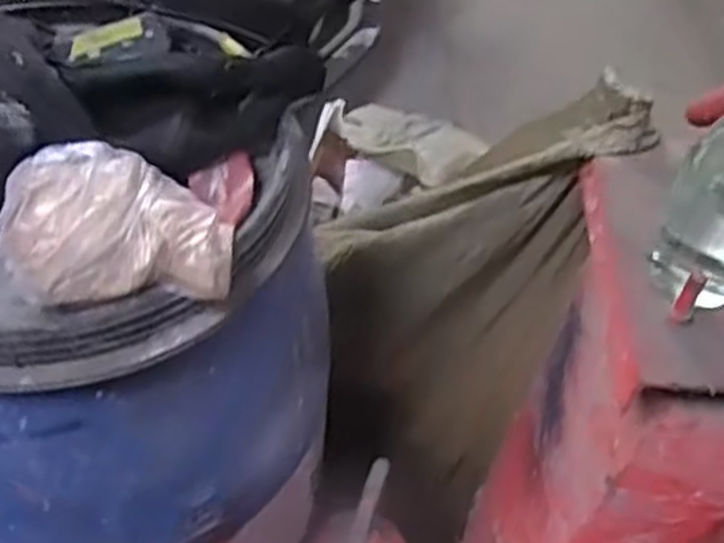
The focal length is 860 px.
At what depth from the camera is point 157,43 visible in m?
0.809

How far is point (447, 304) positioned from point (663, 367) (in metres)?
0.395

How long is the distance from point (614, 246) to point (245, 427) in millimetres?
340

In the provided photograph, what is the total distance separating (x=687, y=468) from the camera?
0.627m

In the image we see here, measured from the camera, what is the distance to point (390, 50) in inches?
105.19

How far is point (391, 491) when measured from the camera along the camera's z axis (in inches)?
45.83

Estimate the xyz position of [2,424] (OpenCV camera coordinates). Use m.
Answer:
(-0.272, 0.116, 0.633)

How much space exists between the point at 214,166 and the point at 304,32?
1373 millimetres

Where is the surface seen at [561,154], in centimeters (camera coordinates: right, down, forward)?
(16.1, -9.5, 71.9)

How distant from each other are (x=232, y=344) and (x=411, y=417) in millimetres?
463

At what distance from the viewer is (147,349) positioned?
0.619 m

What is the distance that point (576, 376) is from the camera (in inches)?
29.32

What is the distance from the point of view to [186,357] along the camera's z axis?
25.39 inches

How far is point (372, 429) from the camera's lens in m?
1.062

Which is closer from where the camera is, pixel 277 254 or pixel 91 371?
pixel 91 371

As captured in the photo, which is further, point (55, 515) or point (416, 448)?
point (416, 448)

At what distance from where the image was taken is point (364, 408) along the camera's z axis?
41.54 inches

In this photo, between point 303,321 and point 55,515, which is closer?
point 55,515

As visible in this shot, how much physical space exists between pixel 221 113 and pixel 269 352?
0.208m

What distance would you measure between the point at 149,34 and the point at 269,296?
0.952 feet

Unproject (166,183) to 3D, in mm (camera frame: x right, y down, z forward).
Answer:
(-144, -64, 632)

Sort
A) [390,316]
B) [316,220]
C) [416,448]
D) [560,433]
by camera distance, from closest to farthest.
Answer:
[560,433]
[390,316]
[416,448]
[316,220]

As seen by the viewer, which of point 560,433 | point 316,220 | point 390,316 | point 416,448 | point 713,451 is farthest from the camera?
point 316,220
